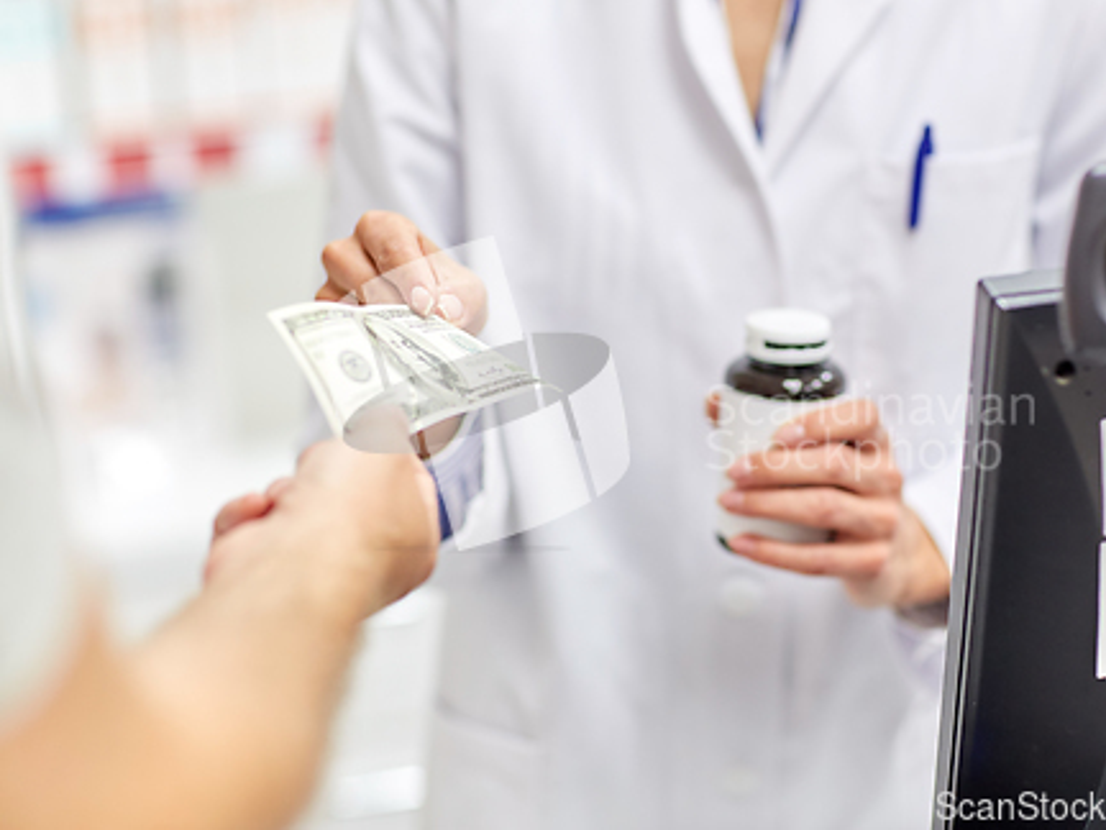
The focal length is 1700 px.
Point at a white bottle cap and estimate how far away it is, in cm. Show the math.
Pixel: (789, 336)
Opposite edges: (748, 334), (830, 339)
Apparent size = √((830 - 748)² + (339 - 334)²) = 82 px
Real size ≈ 4.5 cm
Distance from the camera = focal length × real size / apparent size = 1700 × 4.5 / 82 = 93.3 cm
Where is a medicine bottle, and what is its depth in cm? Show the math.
Pixel: (774, 400)
Opposite edges: (725, 546), (792, 311)
Apparent size = √((792 - 725)² + (546 - 311)²) = 244 px
Real size ≈ 13.5 cm
Distance from the camera = focal length × real size / apparent size = 1700 × 13.5 / 244 = 94.1 cm
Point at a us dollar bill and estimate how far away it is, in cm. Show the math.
Pixel: (392, 362)
Opposite edges: (272, 324), (538, 382)
Apparent size = √((538 - 272)² + (382 - 324)²) = 272 px
Real size ≈ 11.9 cm
Distance from the camera = focal length × real size / apparent size = 1700 × 11.9 / 272 = 74.4 cm
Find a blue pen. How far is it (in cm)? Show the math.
Pixel: (920, 175)
Opposite edges: (912, 229), (930, 126)
Apparent size = √((930 - 912)² + (229 - 126)²) = 105 px
Real size ≈ 6.9 cm
Distance from the camera = focal length × real size / apparent size = 1700 × 6.9 / 105 = 111.7 cm
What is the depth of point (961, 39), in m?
1.148
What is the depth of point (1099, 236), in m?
0.690
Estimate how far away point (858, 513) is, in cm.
102.2
